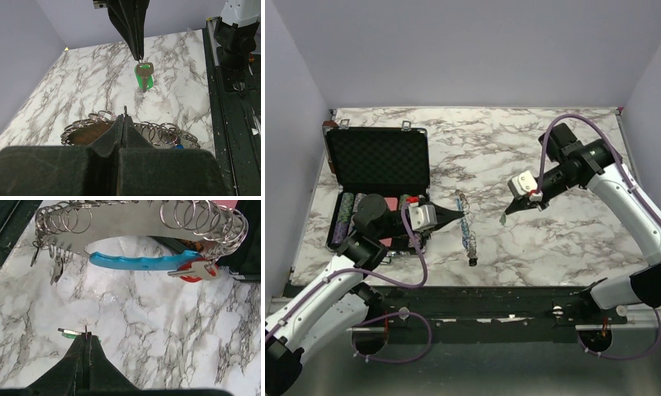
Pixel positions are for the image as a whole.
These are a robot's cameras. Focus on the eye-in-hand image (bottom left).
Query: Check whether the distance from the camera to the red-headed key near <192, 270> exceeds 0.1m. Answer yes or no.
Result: Yes
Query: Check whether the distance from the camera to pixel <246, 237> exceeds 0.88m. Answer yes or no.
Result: No
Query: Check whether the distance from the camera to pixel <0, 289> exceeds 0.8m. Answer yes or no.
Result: No
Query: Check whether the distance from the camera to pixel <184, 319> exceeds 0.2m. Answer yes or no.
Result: Yes
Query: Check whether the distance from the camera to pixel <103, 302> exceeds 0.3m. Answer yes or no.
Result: Yes
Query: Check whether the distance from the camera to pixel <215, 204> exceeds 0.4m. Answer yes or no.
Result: No
